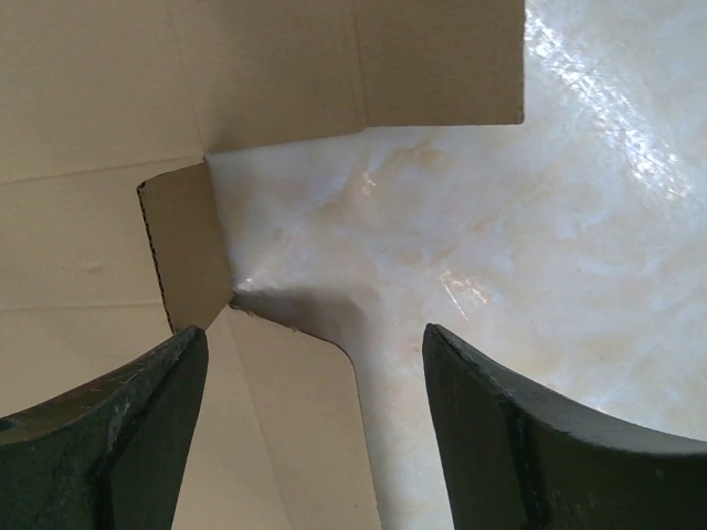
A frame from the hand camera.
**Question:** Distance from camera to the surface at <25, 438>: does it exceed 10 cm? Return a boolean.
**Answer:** false

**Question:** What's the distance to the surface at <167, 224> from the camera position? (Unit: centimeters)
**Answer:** 15.6

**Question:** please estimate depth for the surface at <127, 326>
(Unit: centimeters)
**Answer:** 22.1

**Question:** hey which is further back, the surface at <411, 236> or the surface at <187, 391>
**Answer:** surface at <411, 236>

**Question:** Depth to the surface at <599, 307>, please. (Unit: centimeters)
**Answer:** 17.7

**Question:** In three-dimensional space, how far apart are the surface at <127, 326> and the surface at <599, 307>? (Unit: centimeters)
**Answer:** 20.2

